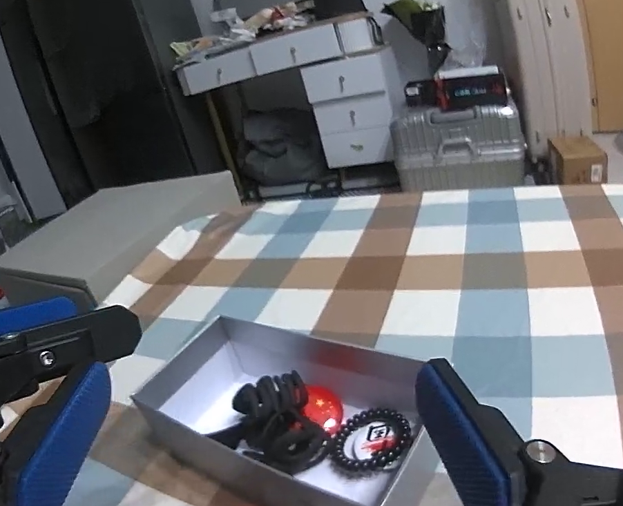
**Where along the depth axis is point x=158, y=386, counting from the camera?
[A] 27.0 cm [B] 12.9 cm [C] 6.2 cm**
A

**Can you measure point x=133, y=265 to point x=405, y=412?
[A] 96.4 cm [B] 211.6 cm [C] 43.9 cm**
C

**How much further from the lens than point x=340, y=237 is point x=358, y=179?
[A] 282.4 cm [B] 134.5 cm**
B

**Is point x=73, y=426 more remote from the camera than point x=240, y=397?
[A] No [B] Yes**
A

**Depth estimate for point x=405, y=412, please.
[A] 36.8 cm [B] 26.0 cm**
B

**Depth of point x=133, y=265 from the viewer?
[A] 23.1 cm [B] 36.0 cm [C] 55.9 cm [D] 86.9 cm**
C

